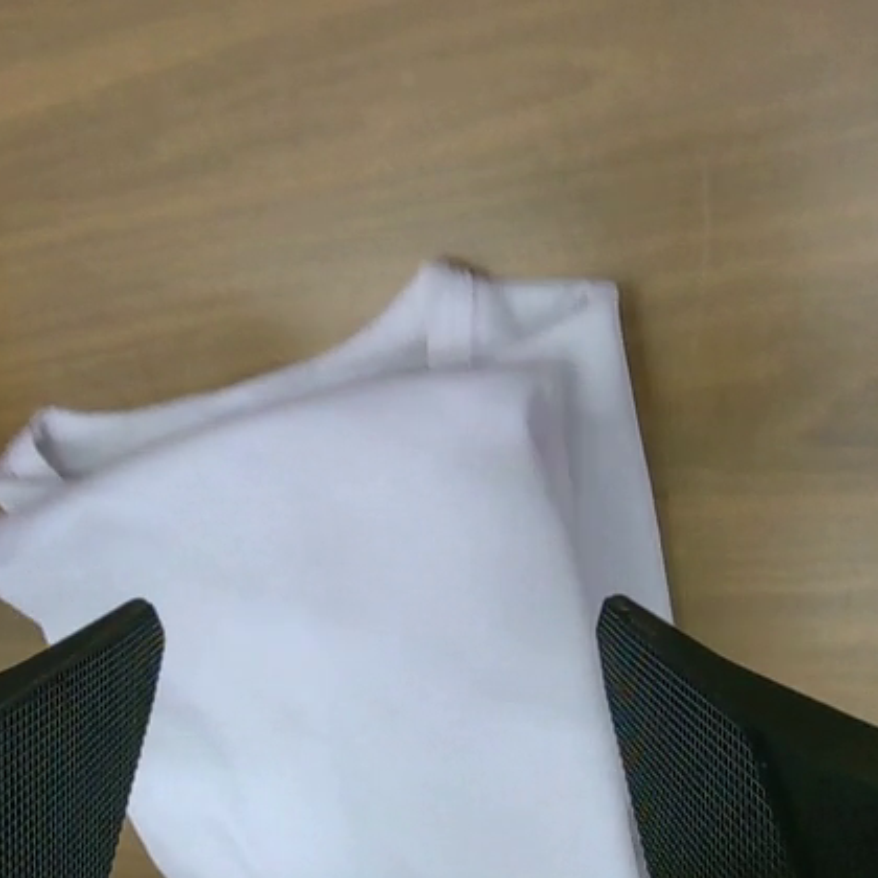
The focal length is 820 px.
### What's the forward offset of the white cloth near (381, 534) from the fingertips along the tool axis?
Options: 5.9 inches | 2.9 inches | 8.4 inches | 4.2 inches
2.9 inches

